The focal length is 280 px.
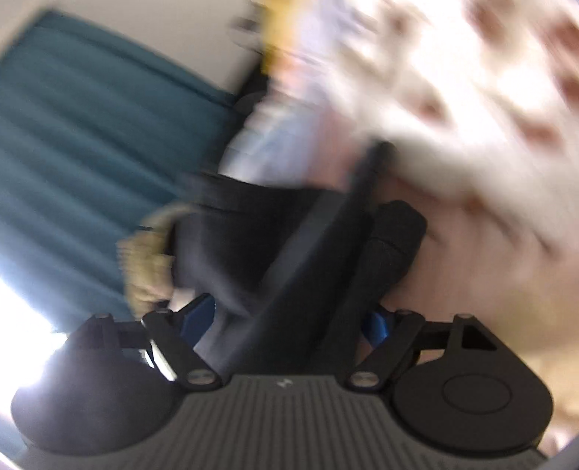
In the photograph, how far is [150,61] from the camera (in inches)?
51.71

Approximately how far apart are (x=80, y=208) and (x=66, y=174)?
212mm

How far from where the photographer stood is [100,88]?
116.3cm

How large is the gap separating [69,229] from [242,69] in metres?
1.271

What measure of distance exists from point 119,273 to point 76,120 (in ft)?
2.967

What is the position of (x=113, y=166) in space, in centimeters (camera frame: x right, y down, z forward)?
(-93.8, -36.4, 122.9)

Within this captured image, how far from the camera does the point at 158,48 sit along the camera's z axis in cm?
126.2

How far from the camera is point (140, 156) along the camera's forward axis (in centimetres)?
130.7

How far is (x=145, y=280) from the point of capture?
105.0cm

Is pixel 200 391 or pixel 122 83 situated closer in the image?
pixel 200 391

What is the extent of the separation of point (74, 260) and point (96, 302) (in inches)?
9.85

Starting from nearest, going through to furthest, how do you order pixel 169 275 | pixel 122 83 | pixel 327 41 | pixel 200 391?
pixel 200 391
pixel 327 41
pixel 169 275
pixel 122 83

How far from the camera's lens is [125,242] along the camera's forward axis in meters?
1.262

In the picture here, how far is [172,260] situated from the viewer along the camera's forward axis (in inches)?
40.76

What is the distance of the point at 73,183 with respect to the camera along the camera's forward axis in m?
1.113

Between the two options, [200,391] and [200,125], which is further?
[200,125]

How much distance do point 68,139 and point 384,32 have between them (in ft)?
5.282

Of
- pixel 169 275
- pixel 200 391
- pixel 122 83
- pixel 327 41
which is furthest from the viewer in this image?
pixel 122 83

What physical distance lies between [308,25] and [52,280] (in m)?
1.544

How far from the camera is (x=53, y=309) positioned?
3.333 ft

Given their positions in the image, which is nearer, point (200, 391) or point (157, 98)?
point (200, 391)

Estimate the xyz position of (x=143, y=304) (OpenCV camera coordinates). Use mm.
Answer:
(-688, 331, 1151)

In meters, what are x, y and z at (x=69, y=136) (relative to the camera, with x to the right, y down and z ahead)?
(-1.202, -0.536, 1.087)
